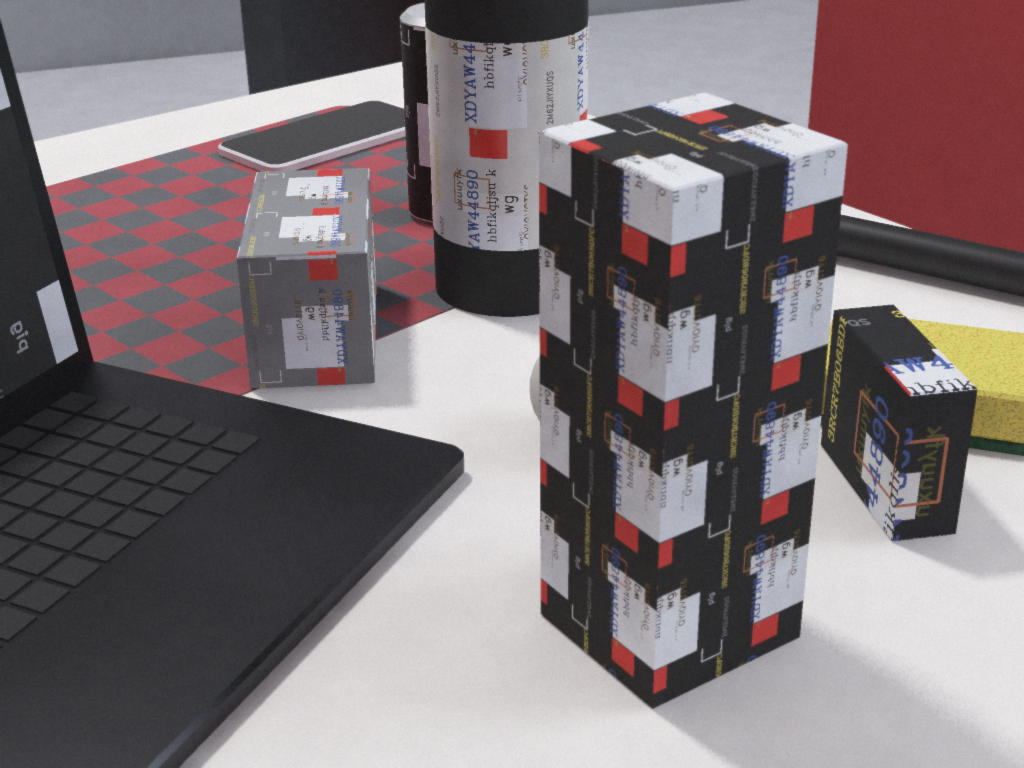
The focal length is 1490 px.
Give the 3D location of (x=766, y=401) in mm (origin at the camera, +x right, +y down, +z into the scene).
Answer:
(87, 6, 511)

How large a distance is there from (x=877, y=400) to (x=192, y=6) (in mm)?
3325

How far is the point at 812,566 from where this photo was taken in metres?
0.620

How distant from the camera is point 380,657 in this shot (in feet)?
1.871

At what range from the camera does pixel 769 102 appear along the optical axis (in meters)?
3.330

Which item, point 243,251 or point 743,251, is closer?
point 743,251

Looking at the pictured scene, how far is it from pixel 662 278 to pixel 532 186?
0.349 metres

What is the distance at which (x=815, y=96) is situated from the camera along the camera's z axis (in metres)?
2.270

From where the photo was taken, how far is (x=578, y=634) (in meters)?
0.571

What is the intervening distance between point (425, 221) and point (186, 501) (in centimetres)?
36.0

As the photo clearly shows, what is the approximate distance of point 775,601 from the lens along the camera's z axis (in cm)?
55.9

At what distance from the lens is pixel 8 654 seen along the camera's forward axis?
554mm

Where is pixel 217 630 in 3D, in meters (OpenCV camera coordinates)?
(-0.112, 0.093, 0.565)

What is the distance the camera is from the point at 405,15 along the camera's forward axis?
91.2cm

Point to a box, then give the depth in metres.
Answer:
[897,421], 0.617 metres

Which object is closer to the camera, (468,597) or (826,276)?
(826,276)

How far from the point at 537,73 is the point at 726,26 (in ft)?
10.801

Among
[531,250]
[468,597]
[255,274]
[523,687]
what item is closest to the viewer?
[523,687]
